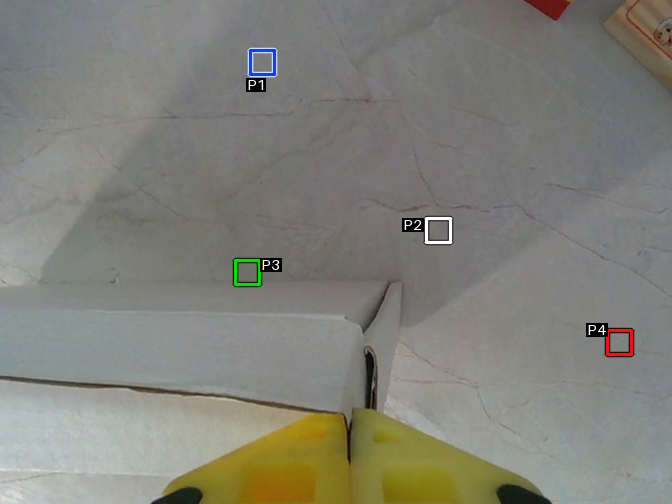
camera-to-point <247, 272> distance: 23.8 centimetres
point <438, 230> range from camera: 22.1 centimetres
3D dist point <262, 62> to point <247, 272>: 10.1 centimetres
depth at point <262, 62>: 22.7 centimetres
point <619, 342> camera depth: 21.2 centimetres
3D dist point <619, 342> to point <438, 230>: 9.5 centimetres
